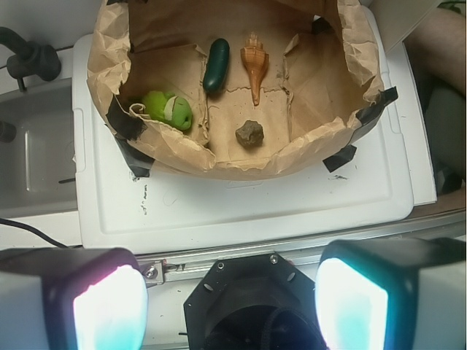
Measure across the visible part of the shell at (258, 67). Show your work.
True span ~ 2.7 cm
Edge pixels: (246, 71), (268, 65)
Apparent span = sqrt((268 - 246)**2 + (71 - 65)**2) = 23 px
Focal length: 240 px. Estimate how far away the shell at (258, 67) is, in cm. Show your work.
Depth = focal length * true span / apparent span = 240 * 2.7 / 23 = 28.2 cm
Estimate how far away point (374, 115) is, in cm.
17.0
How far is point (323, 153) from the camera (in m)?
0.183
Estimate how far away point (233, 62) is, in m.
0.306
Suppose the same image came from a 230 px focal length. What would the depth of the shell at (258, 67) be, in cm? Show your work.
Depth = focal length * true span / apparent span = 230 * 2.7 / 23 = 27.0 cm
